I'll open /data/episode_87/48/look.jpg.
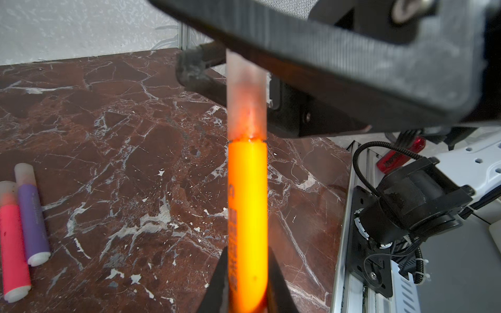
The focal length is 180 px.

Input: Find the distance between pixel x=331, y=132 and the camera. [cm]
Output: About 9.0 centimetres from the camera.
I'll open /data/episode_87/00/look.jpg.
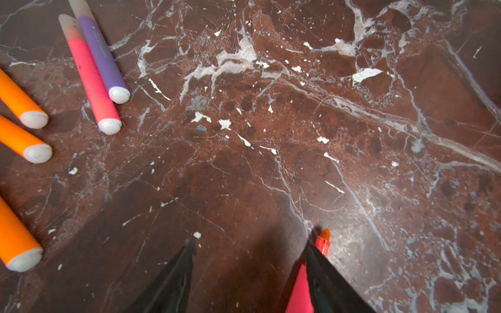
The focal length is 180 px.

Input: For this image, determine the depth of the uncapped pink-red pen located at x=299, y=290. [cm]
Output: 11.0 centimetres, roughly.
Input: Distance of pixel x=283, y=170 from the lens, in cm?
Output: 13.7 centimetres, roughly.
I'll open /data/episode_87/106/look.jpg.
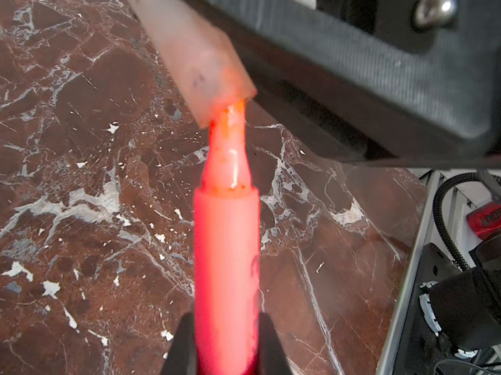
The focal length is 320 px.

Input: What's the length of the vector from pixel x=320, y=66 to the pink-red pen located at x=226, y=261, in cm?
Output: approx 4.1 centimetres
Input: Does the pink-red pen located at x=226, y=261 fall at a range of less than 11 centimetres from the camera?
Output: yes
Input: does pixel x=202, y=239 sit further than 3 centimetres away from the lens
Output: yes
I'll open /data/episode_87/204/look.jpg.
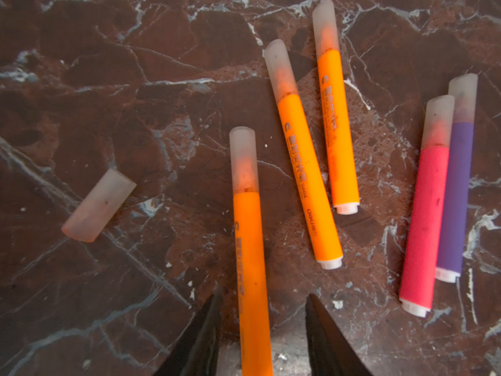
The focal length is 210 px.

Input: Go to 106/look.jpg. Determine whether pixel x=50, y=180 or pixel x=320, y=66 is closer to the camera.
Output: That's pixel x=320, y=66.
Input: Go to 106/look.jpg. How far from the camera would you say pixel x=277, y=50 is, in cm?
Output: Approximately 6.3 centimetres.
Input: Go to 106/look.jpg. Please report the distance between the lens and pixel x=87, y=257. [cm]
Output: 22.7 centimetres.
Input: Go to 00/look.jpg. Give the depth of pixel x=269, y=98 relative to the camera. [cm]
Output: 15.5 centimetres, roughly.
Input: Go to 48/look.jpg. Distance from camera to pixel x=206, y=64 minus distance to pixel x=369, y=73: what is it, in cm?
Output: Roughly 5.6 centimetres farther from the camera.
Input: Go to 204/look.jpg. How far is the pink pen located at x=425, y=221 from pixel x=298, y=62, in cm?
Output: Looks like 12.8 centimetres.
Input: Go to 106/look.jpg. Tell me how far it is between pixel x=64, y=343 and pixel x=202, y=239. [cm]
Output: It's about 18.0 centimetres.
